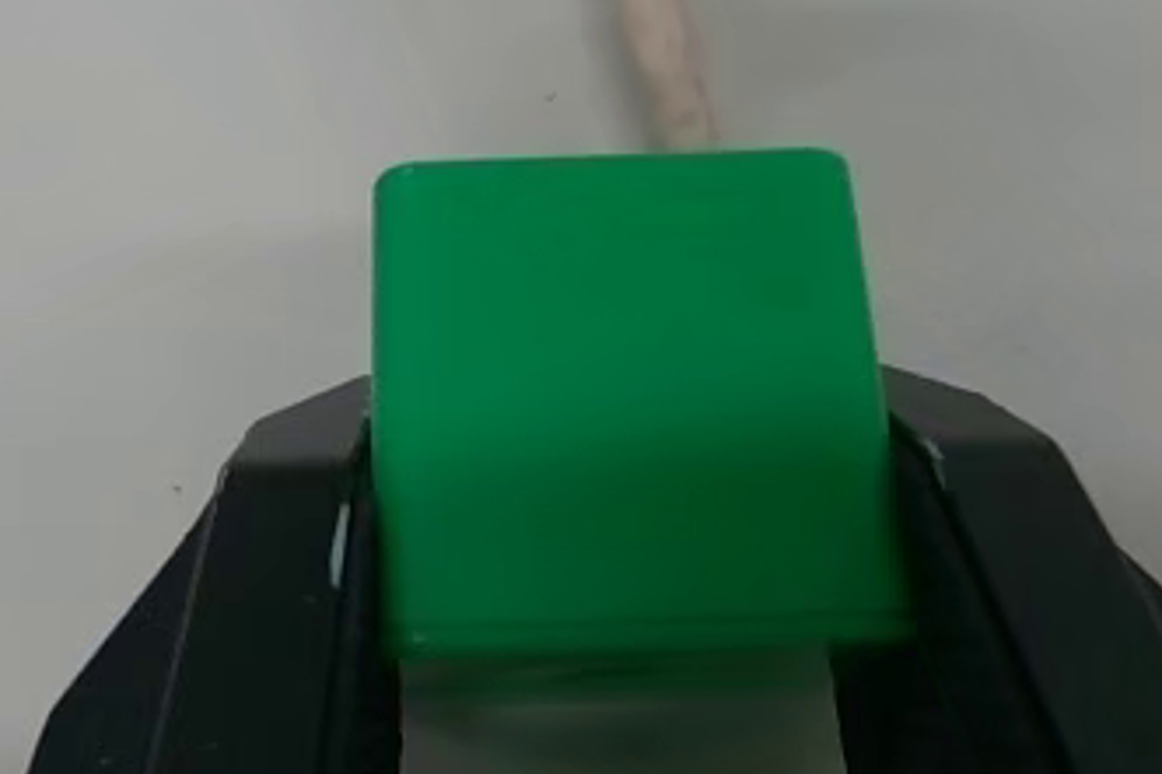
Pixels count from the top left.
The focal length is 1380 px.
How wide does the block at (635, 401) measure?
28 mm.
